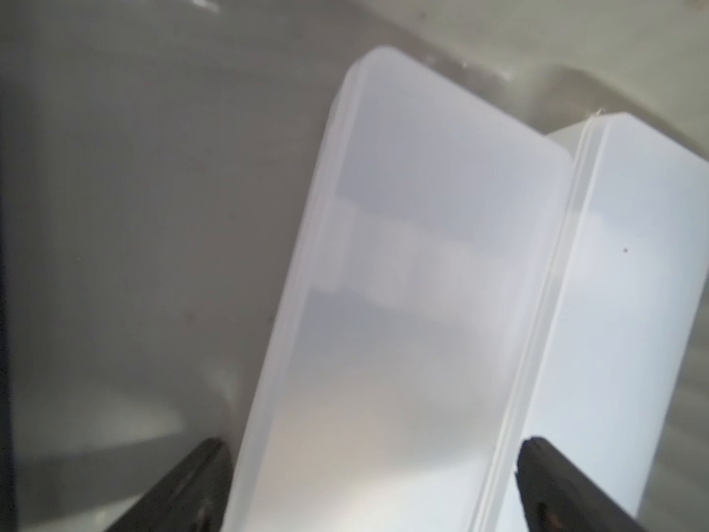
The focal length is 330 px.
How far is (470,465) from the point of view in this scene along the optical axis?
10.5cm

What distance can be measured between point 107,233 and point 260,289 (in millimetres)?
39

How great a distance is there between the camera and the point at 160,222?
0.090 meters

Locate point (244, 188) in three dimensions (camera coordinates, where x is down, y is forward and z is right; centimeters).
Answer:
(-2.0, 9.5, -3.0)

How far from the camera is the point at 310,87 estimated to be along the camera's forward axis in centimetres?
9.5

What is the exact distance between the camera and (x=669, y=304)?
122 millimetres

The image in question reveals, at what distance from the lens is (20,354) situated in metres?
0.085

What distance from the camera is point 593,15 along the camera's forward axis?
3.41 inches

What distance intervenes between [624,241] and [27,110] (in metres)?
0.171

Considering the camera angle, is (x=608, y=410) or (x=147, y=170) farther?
(x=608, y=410)

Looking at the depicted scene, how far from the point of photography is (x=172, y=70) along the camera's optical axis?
85 mm

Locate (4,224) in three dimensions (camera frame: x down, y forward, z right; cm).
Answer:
(-0.9, 8.0, -8.0)

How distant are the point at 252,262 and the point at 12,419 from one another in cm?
6.7

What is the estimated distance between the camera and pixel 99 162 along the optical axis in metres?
0.084

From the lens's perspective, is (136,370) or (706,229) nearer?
(136,370)

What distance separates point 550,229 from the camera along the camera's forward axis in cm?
10.4

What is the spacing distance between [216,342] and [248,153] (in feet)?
0.168

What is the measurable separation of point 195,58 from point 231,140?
20 millimetres

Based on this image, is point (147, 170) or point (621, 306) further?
point (621, 306)

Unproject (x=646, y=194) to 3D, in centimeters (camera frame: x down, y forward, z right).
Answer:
(-2.3, 11.0, 10.0)

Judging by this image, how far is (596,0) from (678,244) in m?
0.088
